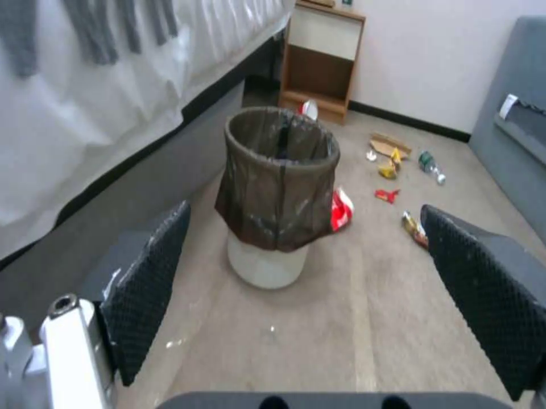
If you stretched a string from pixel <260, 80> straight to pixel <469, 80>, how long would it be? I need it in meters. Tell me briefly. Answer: Best guess: 1.231 meters.
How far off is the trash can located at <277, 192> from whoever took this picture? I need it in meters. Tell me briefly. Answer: Looks like 0.518 meters.
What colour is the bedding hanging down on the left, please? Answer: White with grey
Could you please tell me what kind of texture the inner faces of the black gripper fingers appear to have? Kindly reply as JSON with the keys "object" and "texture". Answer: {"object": "gripper fingers", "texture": "fine mesh-like grid"}
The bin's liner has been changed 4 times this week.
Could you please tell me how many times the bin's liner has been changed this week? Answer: 4 times
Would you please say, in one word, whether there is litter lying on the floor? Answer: Yes
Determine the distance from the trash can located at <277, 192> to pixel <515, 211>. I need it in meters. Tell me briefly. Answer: Somewhere around 1.223 meters.
